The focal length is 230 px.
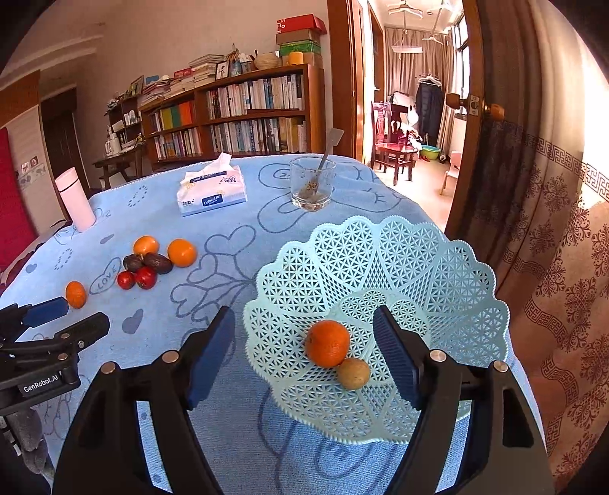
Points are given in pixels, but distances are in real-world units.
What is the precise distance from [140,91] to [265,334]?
108.77 inches

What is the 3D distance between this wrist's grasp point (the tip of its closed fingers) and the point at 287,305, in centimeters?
8.4

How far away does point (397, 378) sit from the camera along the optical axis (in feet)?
0.250

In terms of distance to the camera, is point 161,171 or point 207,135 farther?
point 161,171

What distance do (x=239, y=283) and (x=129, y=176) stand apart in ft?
10.774

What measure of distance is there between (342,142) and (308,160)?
41.63 inches

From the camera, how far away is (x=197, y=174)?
397mm

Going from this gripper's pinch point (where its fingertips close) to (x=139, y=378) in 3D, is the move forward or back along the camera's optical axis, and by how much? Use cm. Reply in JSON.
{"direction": "back", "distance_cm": 6.9}

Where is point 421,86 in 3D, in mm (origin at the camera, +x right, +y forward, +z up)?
(2189, 3101, 2984)

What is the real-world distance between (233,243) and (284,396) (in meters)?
0.228

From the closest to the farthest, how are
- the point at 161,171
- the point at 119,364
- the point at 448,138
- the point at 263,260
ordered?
the point at 119,364 < the point at 263,260 < the point at 161,171 < the point at 448,138

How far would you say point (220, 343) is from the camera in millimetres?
93

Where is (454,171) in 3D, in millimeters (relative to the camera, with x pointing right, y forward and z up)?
(1791, 2213, 920)

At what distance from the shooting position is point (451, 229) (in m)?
0.623

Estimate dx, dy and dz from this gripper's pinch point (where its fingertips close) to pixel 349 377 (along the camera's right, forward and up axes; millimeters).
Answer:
(34, 19, -56)

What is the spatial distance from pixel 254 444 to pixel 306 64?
4.238 feet

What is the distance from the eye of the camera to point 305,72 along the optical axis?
907mm

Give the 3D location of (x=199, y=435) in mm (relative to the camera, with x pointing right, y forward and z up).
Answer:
(-81, 129, -147)

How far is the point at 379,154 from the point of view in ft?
8.621

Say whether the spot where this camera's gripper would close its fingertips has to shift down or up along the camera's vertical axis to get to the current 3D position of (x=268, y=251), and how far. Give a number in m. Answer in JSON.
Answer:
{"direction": "up", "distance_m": 0.034}

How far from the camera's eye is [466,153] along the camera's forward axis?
0.482m

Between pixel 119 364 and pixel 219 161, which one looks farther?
pixel 219 161

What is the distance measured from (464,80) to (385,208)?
14.057 ft

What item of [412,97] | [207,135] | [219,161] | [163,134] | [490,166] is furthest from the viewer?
[412,97]

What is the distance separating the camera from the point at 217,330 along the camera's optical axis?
0.298 ft

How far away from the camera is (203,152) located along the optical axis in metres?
1.501

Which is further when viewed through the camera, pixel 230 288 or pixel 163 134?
pixel 163 134
